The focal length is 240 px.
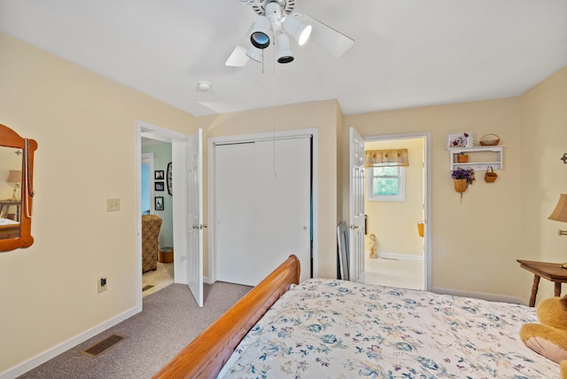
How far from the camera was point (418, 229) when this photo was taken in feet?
15.4

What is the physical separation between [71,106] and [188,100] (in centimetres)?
113

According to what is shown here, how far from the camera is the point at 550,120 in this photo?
227 centimetres

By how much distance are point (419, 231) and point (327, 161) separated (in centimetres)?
292

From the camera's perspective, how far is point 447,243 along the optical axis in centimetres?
300

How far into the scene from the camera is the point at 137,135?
2619 millimetres

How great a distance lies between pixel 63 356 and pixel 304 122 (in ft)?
10.2

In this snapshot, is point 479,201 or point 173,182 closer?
point 479,201

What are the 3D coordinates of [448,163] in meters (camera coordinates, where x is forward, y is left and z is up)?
(3.00, -2.03, 0.32)

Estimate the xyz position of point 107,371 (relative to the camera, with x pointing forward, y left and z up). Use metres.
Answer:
(1.77, 1.27, -1.32)

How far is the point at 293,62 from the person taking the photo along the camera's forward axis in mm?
2045

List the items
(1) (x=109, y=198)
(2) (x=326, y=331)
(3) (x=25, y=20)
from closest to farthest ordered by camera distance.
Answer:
(2) (x=326, y=331) < (3) (x=25, y=20) < (1) (x=109, y=198)

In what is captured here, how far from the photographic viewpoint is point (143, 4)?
1406 millimetres

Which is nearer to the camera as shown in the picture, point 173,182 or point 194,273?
point 194,273

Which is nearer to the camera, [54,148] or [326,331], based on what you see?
[326,331]

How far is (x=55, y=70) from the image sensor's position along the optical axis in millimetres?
1947

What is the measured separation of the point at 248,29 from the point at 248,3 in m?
0.38

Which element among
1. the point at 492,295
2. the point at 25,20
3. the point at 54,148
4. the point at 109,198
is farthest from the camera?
the point at 492,295

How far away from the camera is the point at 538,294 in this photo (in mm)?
2486

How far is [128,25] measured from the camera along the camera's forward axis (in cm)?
159

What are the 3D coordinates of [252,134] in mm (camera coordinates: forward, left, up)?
(3221, 404, 726)

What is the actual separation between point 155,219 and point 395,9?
4089 mm

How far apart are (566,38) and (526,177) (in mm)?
1477
